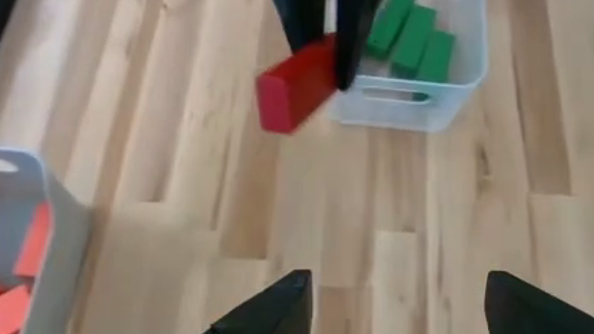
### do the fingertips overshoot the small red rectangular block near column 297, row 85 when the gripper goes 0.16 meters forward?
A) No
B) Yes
B

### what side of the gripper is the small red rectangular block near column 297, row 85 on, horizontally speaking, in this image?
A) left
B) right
A

